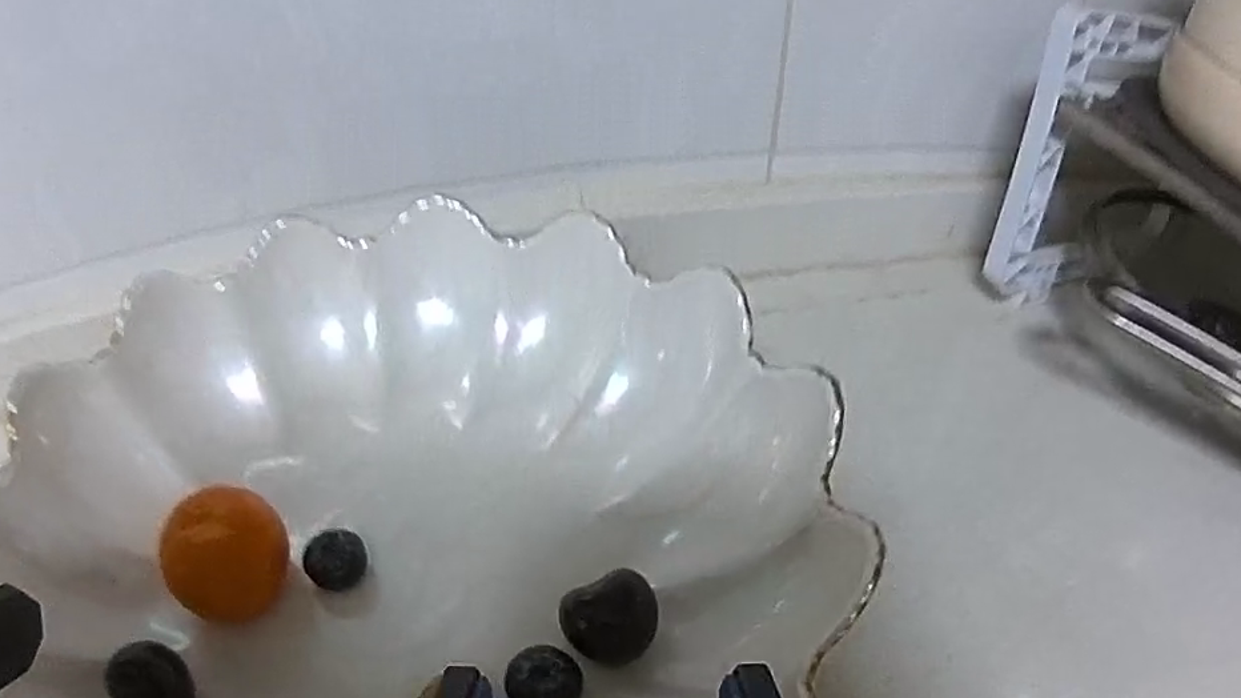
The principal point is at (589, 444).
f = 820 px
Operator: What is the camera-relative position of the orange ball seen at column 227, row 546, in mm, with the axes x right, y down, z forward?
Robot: [-117, 25, 236]
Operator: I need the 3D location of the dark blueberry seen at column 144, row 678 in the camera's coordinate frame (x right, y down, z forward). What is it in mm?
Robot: [-136, 62, 210]
